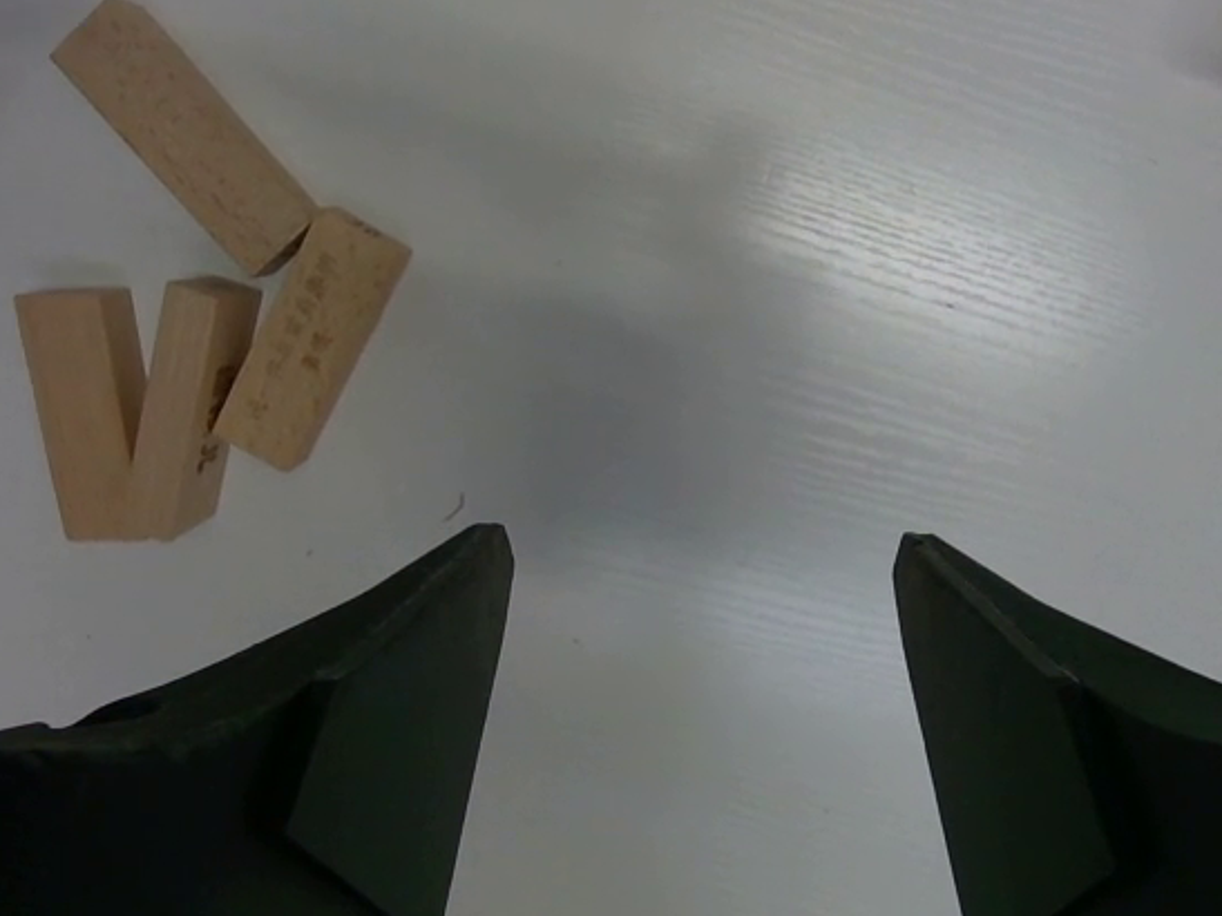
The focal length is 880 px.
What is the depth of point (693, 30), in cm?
23.9
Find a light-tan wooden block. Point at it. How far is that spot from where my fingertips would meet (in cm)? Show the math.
Where the fingertips would meet: at (694, 558), depth: about 14.9 cm
Light-tan wooden block: at (121, 61), depth: about 23.1 cm
Ahead = object depth - fingertip depth = 23.1 - 14.9 = 8.2 cm
Right of the fingertips: about -15.4 cm
Down from the fingertips: about -12.0 cm
Straight-line distance = sqrt(ahead^2 + right^2 + down^2) = sqrt(8.2^2 + (-15.4)^2 + (-12.0)^2) = 21.2 cm
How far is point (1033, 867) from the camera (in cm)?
8.6
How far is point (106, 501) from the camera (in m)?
0.259
